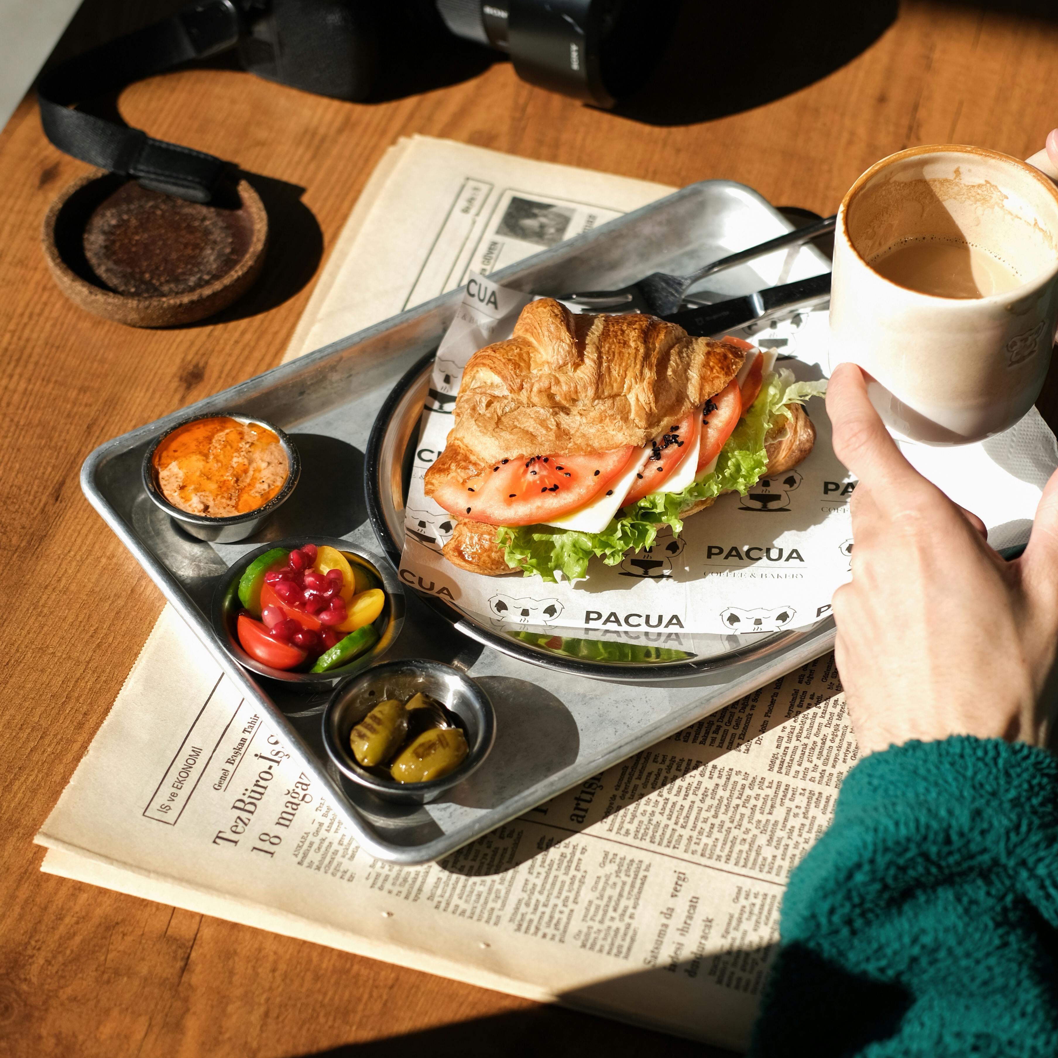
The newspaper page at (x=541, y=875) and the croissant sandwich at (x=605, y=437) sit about 7 inches from each other.
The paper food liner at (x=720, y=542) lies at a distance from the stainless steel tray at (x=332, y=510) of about 6 inches.
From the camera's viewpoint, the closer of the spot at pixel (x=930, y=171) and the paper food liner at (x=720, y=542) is the spot at pixel (x=930, y=171).
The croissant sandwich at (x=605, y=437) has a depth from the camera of 27 inches.
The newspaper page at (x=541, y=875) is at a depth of 25 inches.
